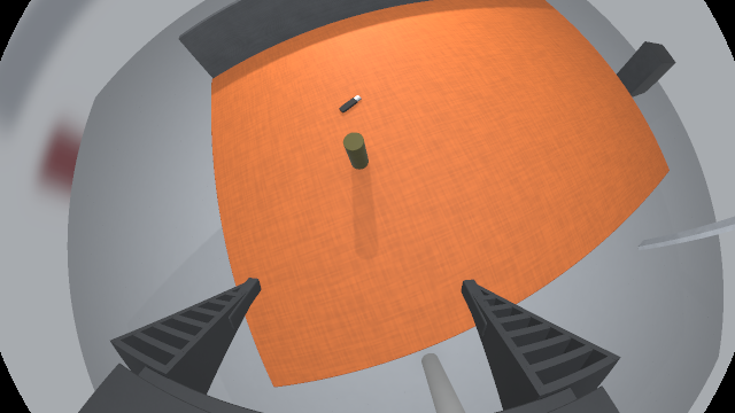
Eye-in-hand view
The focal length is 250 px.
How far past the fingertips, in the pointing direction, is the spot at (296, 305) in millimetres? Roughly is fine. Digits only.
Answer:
240
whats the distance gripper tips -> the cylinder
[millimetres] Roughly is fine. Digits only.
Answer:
299
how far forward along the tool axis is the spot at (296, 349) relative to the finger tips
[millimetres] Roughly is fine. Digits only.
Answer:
197
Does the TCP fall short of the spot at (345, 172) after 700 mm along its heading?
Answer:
no
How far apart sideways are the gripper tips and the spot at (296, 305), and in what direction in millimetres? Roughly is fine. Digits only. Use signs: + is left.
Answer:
133
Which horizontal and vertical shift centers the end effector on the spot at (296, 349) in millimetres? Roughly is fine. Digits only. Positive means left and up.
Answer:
[134, -293]
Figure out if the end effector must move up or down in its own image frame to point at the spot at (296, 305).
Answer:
down
